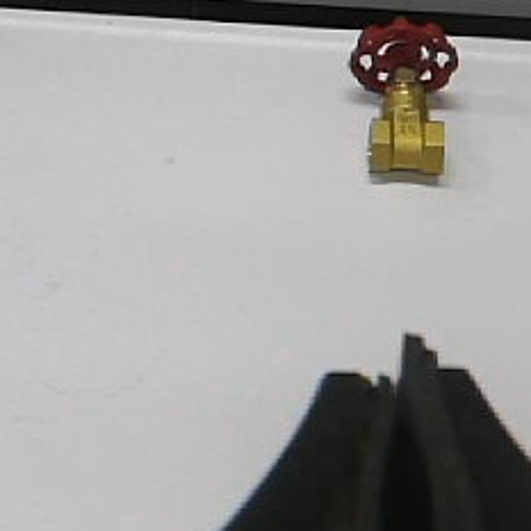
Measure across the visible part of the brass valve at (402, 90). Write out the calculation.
Real size ≈ 7.2 cm
Edge pixels: (399, 168), (406, 20)
Size in the image = √((406 − 399)² + (168 − 20)²) = 148 px
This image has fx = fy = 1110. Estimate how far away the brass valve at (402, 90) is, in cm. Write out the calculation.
Depth = focal length × real size ÷ size in the image = 1110 × 7.2 ÷ 148 = 54.0 cm
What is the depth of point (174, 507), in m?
0.373
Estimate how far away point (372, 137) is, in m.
0.501
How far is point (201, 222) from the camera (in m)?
0.478
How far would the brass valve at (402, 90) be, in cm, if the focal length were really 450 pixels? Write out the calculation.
Depth = focal length × real size ÷ size in the image = 450 × 7.2 ÷ 148 = 21.9 cm
